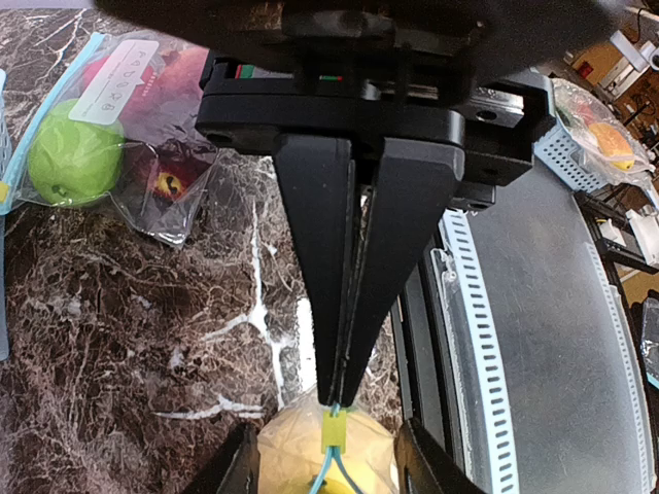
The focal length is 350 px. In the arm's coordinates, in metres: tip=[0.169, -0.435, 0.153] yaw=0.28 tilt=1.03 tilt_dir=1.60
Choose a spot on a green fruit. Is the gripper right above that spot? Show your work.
Green fruit: at (74, 156)
Going straight down, the gripper lands at: (323, 436)
Gap right in the picture ≈ -0.140 m
Gap up in the picture ≈ 0.143 m
Picture right, in the arm's axes = (cos(yaw), sin(yaw)) = (cos(0.28), sin(0.28)) = (0.961, 0.276)
Picture up, in the arm's axes = (-sin(yaw), cos(yaw)) = (-0.276, 0.961)
Move = gap right * picture right + gap up * picture up = -0.140 * (0.961, 0.276) + 0.143 * (-0.276, 0.961) = (-0.174, 0.099) m
Target = tip + move = (0.169, -0.435) + (-0.174, 0.099) = (-0.005, -0.336) m
Distance to move = sqrt((-0.174)^2 + 0.099^2) = 0.200 m
Lined up (within 0.02 m)? 0.200 >= 0.02, so no
